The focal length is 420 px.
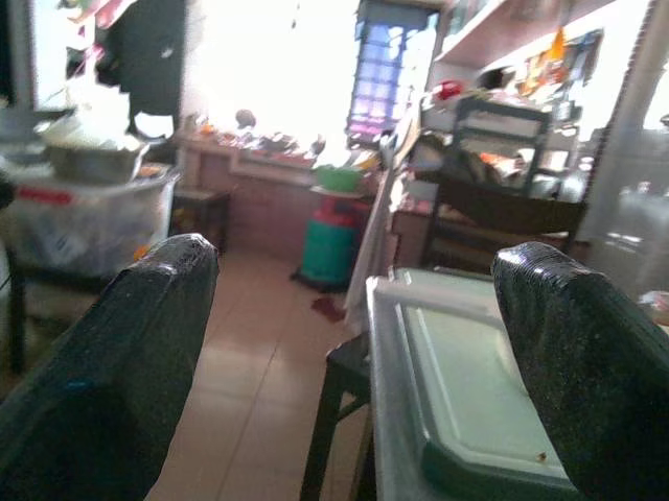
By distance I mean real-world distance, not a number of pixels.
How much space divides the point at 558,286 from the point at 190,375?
74mm

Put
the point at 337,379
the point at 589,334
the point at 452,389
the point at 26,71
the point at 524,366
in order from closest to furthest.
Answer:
the point at 589,334, the point at 524,366, the point at 452,389, the point at 337,379, the point at 26,71

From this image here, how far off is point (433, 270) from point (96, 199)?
874 millimetres

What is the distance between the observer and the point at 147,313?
65 millimetres

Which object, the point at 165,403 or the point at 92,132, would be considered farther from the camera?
the point at 92,132

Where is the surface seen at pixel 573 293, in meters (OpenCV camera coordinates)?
(0.040, 0.008, 0.071)

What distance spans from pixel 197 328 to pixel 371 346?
0.36 m

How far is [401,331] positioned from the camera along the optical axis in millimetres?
433

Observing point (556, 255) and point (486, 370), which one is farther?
point (486, 370)

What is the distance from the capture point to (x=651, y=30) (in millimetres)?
1158

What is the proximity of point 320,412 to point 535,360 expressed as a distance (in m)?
0.99

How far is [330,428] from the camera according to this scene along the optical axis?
1.01m

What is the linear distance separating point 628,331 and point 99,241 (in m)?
1.23

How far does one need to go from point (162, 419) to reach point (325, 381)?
0.93 meters

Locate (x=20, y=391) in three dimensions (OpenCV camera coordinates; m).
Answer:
(-0.042, 0.019, 0.056)

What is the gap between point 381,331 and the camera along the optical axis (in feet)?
1.49

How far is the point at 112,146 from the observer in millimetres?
1146

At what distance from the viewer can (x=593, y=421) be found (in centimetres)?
6.7

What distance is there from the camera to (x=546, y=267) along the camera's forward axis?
3.18 inches

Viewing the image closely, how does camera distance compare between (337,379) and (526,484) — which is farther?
(337,379)

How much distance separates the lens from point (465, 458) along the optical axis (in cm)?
26.3

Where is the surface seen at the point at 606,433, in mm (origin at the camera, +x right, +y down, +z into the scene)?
(41, 29, 64)

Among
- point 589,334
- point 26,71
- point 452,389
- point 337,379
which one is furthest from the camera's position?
point 26,71
